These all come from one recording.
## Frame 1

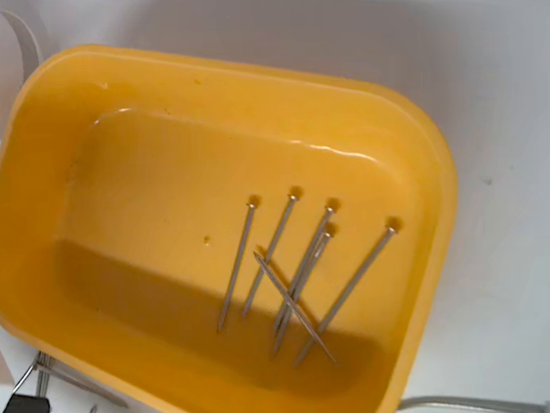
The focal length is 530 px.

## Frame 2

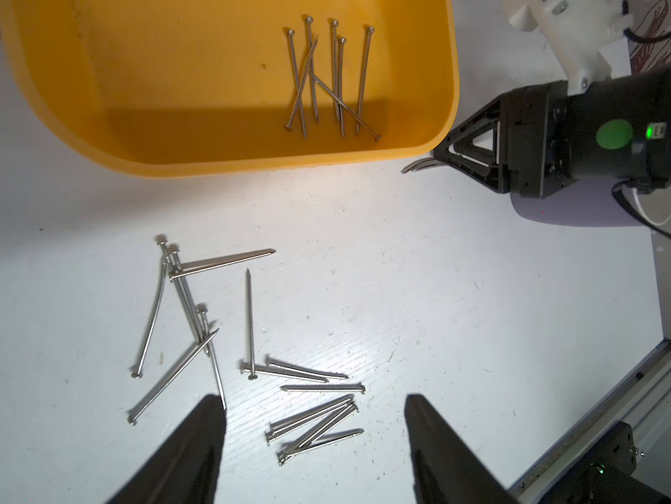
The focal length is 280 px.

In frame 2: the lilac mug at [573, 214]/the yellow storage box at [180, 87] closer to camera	The yellow storage box
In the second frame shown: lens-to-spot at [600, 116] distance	7 inches
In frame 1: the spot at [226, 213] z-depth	13 inches
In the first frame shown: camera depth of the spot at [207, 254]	13 inches
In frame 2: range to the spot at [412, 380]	11 inches
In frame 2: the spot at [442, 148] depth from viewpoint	10 inches
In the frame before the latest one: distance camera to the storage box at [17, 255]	13 inches
